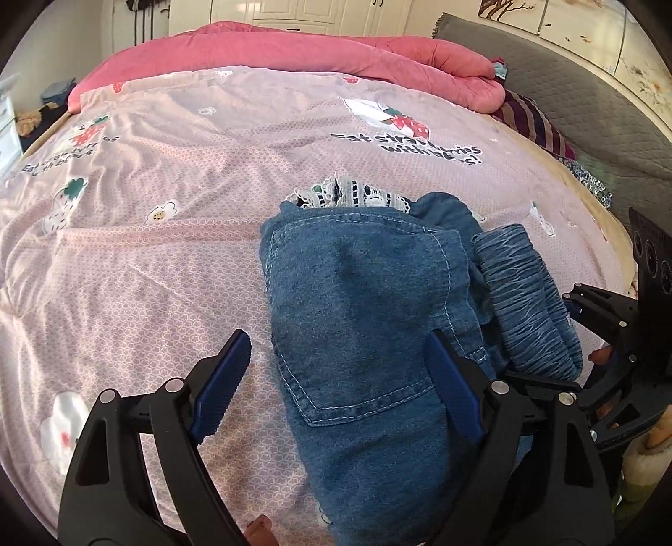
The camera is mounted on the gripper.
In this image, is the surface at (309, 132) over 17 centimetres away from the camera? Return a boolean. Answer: True
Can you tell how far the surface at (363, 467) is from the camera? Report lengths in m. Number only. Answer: 0.076
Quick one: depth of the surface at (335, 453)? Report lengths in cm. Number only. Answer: 7.9
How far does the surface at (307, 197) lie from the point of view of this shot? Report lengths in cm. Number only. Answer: 16.4
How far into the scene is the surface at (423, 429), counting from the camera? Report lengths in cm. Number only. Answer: 8.5
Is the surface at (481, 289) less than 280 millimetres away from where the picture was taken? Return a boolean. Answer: True
